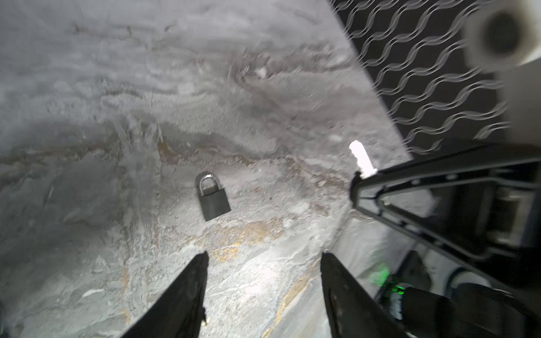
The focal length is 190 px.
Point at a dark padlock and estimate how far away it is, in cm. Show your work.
Pixel: (215, 203)
Endpoints: (199, 198), (224, 190)
Span in the image = sqrt((224 - 199)**2 + (198 - 190)**2) = 26 px
Physical span ~ 3.1 cm
Distance = focal length * physical span / span in the image = 190 * 3.1 / 26 = 22.7 cm
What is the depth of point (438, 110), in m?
0.417
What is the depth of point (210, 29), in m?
0.301
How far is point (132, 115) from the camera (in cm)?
22.3
